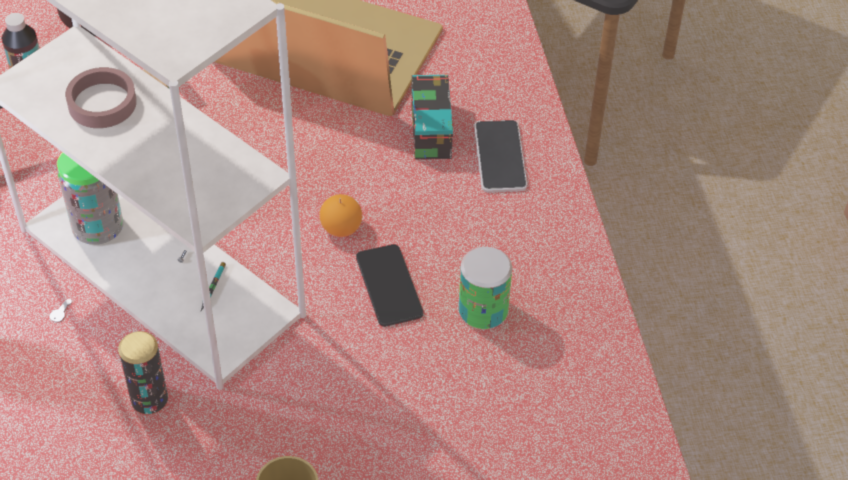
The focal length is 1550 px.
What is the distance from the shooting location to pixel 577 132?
3.364m

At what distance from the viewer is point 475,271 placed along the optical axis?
221.5cm

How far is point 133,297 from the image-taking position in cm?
229.8

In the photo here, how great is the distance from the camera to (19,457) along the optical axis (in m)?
2.137

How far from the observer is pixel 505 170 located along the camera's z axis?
8.111 feet

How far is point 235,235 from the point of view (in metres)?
2.390

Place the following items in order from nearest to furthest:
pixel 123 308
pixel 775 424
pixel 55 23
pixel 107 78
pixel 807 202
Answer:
pixel 107 78
pixel 123 308
pixel 55 23
pixel 775 424
pixel 807 202

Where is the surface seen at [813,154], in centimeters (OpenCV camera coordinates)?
(83.6, -18.4, 333.5)

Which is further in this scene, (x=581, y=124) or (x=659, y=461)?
(x=581, y=124)

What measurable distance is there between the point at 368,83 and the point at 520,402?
603mm

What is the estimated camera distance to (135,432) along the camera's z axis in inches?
85.26

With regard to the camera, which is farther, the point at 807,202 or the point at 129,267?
the point at 807,202

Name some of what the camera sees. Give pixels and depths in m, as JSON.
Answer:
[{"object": "box", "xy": [431, 117], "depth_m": 2.461}]

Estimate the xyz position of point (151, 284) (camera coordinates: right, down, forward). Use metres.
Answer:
(-0.406, 0.066, 2.314)

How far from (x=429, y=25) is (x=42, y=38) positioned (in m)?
0.662

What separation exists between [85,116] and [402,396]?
1.930ft

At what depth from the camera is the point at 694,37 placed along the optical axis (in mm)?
3556

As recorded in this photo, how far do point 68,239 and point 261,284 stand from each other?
31.0 cm
